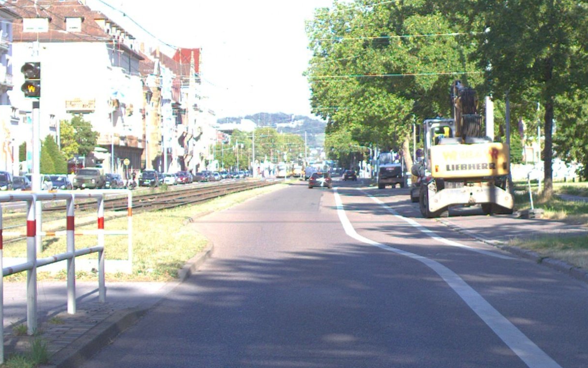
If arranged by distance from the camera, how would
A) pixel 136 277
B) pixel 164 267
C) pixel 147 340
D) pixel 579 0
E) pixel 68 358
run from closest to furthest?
1. pixel 68 358
2. pixel 147 340
3. pixel 136 277
4. pixel 164 267
5. pixel 579 0

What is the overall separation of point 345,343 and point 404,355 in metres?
0.90

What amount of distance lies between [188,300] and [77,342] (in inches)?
215

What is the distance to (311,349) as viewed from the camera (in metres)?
13.9

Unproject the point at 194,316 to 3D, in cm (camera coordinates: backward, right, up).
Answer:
(-1667, -99, -131)

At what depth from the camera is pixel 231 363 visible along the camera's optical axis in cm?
1292

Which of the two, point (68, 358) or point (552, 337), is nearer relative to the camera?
point (68, 358)

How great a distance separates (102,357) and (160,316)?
141 inches

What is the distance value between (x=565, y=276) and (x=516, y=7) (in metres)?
38.8

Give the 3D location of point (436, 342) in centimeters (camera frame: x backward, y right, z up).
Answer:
(-1458, 124, -137)

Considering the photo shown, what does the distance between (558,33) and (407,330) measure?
139ft

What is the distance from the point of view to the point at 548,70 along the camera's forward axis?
191ft

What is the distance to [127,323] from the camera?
48.4ft

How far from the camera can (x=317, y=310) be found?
17.6m

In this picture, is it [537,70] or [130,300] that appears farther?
[537,70]

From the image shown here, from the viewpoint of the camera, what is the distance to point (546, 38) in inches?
2225

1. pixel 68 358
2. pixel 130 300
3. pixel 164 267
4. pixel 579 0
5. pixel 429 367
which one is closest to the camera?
pixel 68 358

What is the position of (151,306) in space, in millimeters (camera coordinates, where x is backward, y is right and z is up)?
(-17525, -1486, -1267)

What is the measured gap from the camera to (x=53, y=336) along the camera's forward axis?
13.3 m

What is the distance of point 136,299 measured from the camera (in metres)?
18.2

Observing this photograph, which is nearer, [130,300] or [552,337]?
[552,337]

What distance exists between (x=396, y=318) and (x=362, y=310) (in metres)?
1.04

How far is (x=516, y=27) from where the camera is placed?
58632 millimetres
